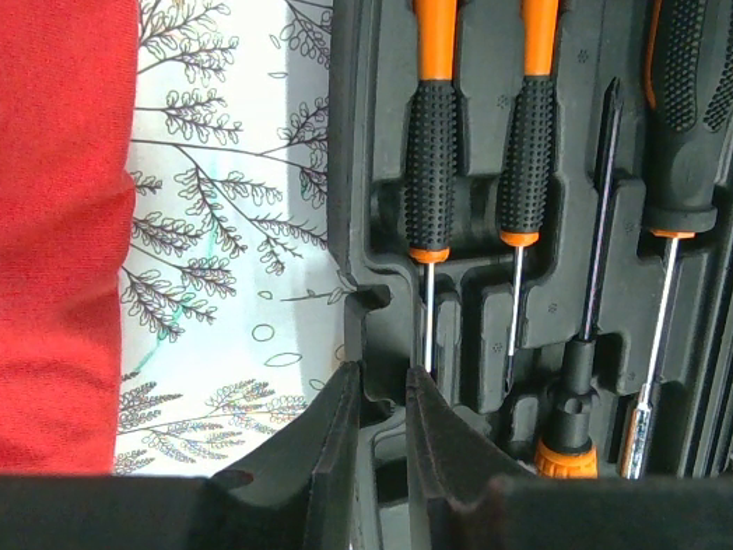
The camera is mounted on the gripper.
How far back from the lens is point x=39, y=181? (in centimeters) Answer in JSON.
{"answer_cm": 12}

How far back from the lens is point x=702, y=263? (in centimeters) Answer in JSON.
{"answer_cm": 18}

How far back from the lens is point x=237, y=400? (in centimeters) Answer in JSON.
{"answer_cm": 17}

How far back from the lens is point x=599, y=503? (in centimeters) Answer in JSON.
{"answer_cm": 3}

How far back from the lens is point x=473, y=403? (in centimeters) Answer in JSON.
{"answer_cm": 16}

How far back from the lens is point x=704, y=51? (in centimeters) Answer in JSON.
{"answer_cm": 15}

